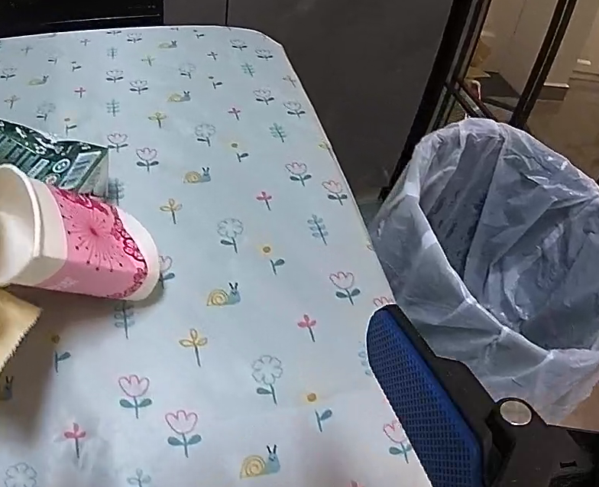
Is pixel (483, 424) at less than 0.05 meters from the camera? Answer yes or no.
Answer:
No
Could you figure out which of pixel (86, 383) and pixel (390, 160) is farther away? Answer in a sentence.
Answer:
Comparing pixel (86, 383) with pixel (390, 160), the object at greater depth is pixel (390, 160).
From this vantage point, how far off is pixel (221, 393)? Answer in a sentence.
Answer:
Seen from the camera, pixel (221, 393) lies at a depth of 0.230 meters.
